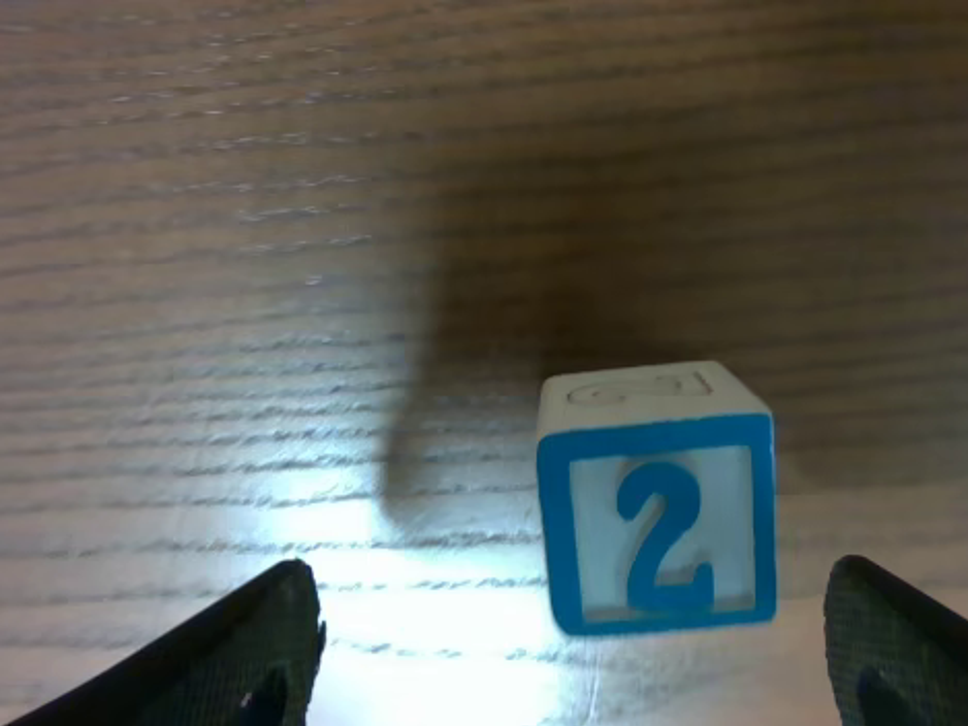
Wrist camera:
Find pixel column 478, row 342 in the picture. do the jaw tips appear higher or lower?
Lower

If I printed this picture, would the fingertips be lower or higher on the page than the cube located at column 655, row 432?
Lower

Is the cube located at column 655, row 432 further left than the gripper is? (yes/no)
No

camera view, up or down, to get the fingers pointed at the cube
up

